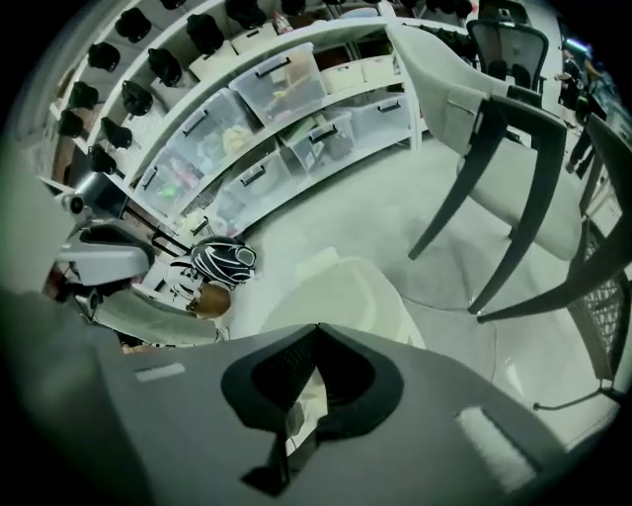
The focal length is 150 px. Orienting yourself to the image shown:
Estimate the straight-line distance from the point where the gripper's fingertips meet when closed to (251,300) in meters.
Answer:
0.933

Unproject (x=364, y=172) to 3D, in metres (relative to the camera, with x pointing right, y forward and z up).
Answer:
(0.364, 1.048, 0.608)

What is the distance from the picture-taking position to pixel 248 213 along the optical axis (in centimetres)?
103.0

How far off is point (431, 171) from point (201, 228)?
1.552 meters

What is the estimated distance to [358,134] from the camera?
801 millimetres

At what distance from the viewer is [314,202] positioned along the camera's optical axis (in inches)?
43.57

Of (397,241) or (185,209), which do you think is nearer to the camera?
(397,241)

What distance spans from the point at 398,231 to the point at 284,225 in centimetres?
78.7

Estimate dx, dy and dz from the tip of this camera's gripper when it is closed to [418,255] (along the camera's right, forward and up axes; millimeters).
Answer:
(424, 443, 33)

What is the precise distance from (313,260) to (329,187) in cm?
95.0

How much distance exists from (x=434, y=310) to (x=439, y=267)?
190mm

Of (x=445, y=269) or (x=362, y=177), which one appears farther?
(x=362, y=177)

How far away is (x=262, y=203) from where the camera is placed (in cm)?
101.6

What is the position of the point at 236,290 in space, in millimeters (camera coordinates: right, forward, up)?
(-599, 994, -289)

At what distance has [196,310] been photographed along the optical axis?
0.767 meters

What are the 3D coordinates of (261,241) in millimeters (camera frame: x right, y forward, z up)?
(-456, 1147, 73)

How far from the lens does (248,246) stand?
984 mm

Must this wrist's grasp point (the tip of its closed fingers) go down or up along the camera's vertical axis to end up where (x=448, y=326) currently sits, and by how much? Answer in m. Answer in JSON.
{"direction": "down", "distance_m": 0.237}

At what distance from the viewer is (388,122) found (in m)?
0.749

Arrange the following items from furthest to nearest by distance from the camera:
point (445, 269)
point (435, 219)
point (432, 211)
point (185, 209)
1. point (185, 209)
2. point (432, 211)
3. point (445, 269)
4. point (435, 219)

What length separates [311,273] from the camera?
33.1cm

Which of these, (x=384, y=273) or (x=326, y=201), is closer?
(x=384, y=273)

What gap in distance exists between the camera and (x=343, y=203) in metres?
0.973

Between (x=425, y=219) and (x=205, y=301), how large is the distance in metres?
1.370

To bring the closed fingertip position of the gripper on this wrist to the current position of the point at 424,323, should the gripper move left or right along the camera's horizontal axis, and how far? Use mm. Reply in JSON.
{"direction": "right", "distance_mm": 419}

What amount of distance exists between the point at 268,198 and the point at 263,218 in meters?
0.341

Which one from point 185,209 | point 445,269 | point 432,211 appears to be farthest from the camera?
point 185,209
